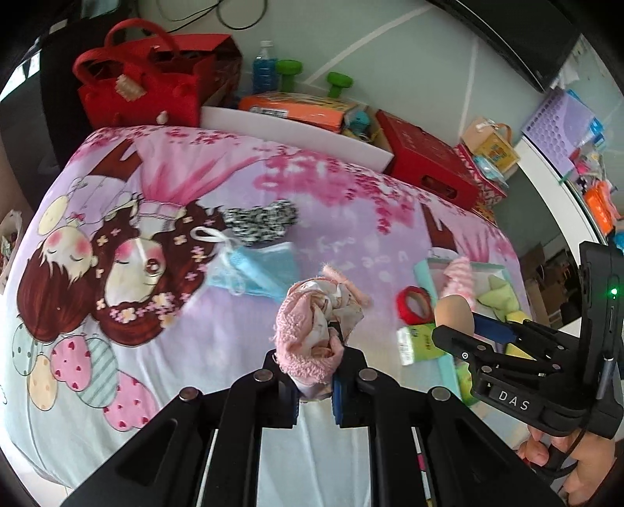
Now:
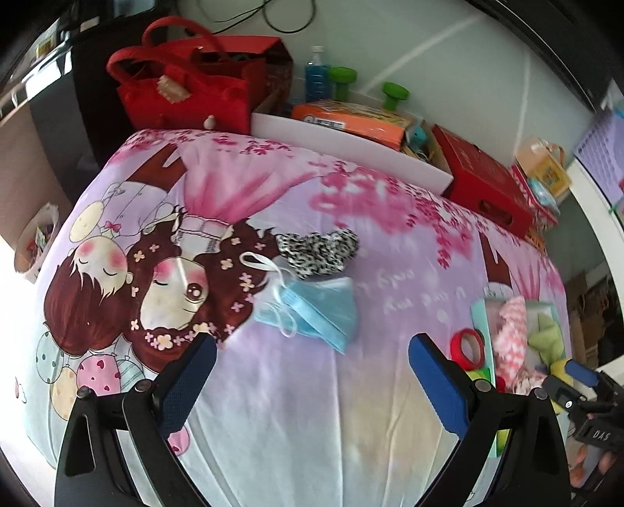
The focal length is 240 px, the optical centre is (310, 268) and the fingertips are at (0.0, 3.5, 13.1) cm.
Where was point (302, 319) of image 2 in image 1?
[249, 279]
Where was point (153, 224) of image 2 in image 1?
[114, 211]
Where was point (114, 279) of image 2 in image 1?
[80, 263]
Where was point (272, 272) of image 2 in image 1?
[220, 243]
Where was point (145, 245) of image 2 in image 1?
[107, 230]
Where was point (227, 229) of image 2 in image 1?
[180, 210]
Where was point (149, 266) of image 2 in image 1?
[111, 249]
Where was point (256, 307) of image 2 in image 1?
[208, 274]
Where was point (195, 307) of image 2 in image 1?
[154, 280]
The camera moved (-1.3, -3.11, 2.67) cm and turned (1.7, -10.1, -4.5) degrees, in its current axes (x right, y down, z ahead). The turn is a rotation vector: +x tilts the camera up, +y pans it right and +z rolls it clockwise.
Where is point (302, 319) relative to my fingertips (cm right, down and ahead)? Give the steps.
In image 1: (249, 279)
Lens distortion: small
Corrected for the turn = (249, 279) rotated by (-1.7, 10.1, 4.5) degrees = (292, 283)
Shift in y = 283 − 319 = -36 px
Pixels from centre = 283 − 268 = 15 px
Depth = (focal length × move down − pixels from centre × move ahead) ÷ shift = (240 × (-3.11) − 15 × 2.67) ÷ (-36) = (-746.4 − 40.05) ÷ (-36) = -786.45 ÷ (-36) = 21.8 cm
Right of the camera = (x − centre x) × depth ÷ focal length = (302 − 310) × 21.8 ÷ 240 = -0.7 cm
Down from the camera = (y − centre y) × depth ÷ focal length = (319 − 268) × 21.8 ÷ 240 = 4.6 cm
Offset = (right, down, depth) − fingertips = (-0.7, 4.6, 21.8) − (0.0, 3.5, 13.1) = (-0.7, 1.1, 8.7) cm
Between the fingers? no
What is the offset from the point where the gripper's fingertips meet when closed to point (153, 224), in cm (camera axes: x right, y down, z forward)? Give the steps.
In image 1: (114, 211)
Lens distortion: too large to triangulate
Estimated depth ≈ 24.2 cm
Right of the camera ≈ -19.0 cm
Down from the camera ≈ -5.4 cm
Offset = (right, down, depth) − fingertips = (-19.0, -5.4, 24.2) − (0.0, 3.5, 13.1) = (-19.0, -8.9, 11.1) cm
Between the fingers? no
